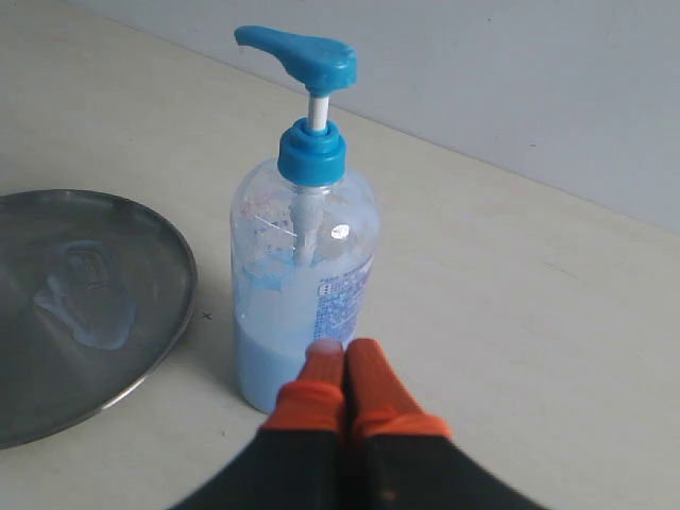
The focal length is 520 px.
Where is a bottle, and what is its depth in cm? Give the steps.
Position in the image: (305, 222)
Opposite edges: (231, 219), (378, 219)
Size in pixels = 378 - 231 = 147 px
Actual size ≈ 8.1 cm
Distance = focal length · actual size / size in pixels = 520 · 8.1 / 147 = 28.7 cm
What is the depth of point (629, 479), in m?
0.373
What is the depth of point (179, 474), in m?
0.343
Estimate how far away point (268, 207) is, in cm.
27.3
